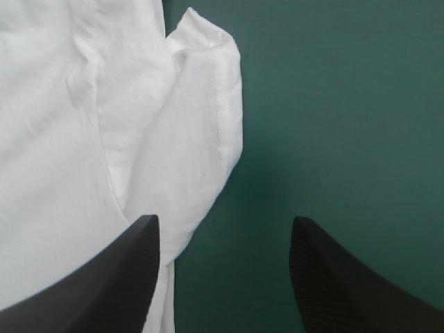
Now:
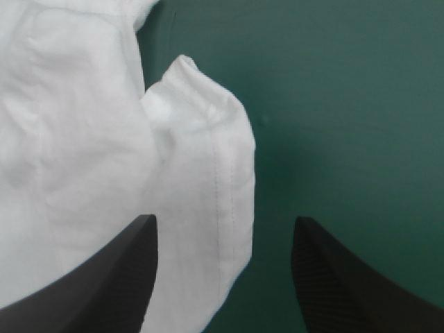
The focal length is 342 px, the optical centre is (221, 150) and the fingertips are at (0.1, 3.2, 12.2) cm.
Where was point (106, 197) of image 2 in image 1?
[140, 105]
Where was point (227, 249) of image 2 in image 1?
[224, 135]
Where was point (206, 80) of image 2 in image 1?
[206, 22]
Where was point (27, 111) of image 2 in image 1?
[89, 46]
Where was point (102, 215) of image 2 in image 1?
[137, 120]
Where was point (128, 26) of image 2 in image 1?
out of view
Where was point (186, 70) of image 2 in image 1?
[193, 17]
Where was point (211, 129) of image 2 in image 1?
[211, 49]
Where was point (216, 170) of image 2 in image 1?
[214, 74]
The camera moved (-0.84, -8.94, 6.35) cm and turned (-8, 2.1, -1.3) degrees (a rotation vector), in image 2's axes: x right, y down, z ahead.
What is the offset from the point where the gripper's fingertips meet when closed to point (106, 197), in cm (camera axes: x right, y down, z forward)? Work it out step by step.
Same point in image 1: (140, 105)
Lens distortion: small
Corrected for the turn = (140, 105) rotated by (8, -2.1, 1.3) degrees = (126, 52)
Disparity in y = 52 − 197 = -145 px
Pixels from centre = 52 − 150 = -98 px
Depth = (focal length × move down − pixels from centre × move ahead) / disparity = (342 × (-8.94) − (-98) × 6.35) / (-145) = (-3057.48 − (-622.3)) / (-145) = -2435.18 / (-145) = 16.8 cm
Right of the camera = (x − centre x) × depth / focal length = (106 − 221) × 16.8 / 342 = -5.6 cm
Down from the camera = (y − centre y) × depth / focal length = (197 − 150) × 16.8 / 342 = 2.3 cm
Offset = (right, down, depth) − fingertips = (-5.6, 2.3, 16.8) − (0.1, 3.2, 12.2) = (-5.7, -0.9, 4.6) cm
Is that point where the fingertips would close? no
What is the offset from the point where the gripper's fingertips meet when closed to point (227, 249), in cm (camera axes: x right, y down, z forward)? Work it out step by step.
Same point in image 1: (224, 135)
Lens distortion: small
Corrected for the turn = (224, 135) rotated by (8, -2.1, 1.3) degrees = (212, 86)
Disparity in y = 86 − 249 = -163 px
Pixels from centre = 86 − 150 = -64 px
Depth = (focal length × move down − pixels from centre × move ahead) / disparity = (342 × (-8.94) − (-64) × 6.35) / (-163) = (-3057.48 − (-406.4)) / (-163) = -2651.08 / (-163) = 16.3 cm
Right of the camera = (x − centre x) × depth / focal length = (227 − 221) × 16.3 / 342 = 0.3 cm
Down from the camera = (y − centre y) × depth / focal length = (249 − 150) × 16.3 / 342 = 4.7 cm
Offset = (right, down, depth) − fingertips = (0.3, 4.7, 16.3) − (0.1, 3.2, 12.2) = (0.2, 1.5, 4.1) cm
Is that point where the fingertips would close? no
